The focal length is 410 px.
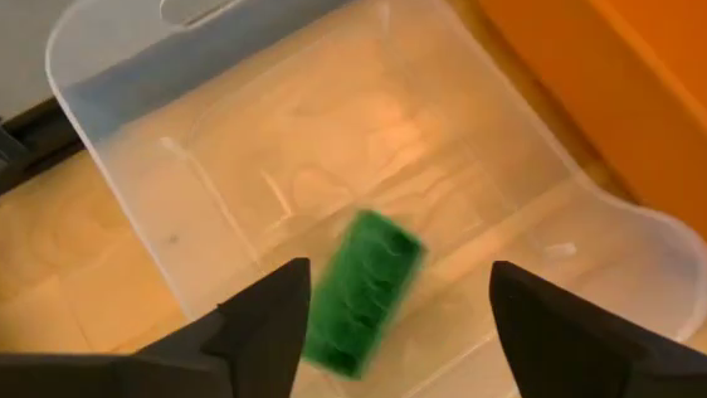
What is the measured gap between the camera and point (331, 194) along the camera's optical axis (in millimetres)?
216

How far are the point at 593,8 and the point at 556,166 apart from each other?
0.274ft

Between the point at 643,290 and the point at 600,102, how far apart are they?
0.099m

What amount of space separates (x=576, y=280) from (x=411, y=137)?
0.376 ft

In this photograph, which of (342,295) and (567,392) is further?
(342,295)

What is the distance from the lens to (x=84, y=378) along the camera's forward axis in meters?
0.035

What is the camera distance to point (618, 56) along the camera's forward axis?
0.557 feet

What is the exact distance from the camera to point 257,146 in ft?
0.729

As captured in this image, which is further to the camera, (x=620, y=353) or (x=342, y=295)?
(x=342, y=295)

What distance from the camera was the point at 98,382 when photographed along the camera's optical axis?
0.035 metres

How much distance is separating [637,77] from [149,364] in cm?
20.0

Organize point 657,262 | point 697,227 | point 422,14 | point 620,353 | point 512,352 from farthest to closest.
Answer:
point 422,14 > point 657,262 > point 697,227 > point 512,352 > point 620,353

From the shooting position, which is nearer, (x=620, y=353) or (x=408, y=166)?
(x=620, y=353)

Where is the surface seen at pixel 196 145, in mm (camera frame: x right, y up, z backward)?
(-85, 29, -223)

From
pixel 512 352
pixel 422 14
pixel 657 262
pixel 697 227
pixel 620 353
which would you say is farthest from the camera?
pixel 422 14

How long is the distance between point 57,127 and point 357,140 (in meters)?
0.168

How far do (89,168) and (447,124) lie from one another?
203 millimetres

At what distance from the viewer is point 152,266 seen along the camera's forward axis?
214 millimetres

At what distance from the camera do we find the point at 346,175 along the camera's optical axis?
0.715 feet

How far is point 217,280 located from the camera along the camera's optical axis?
20.4 cm

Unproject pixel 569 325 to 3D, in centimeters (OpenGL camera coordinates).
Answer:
(3.8, -2.2, -7.0)

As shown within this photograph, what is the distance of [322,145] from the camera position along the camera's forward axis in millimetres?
223

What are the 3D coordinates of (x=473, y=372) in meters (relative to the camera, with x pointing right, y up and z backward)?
(0.059, -0.085, -0.195)
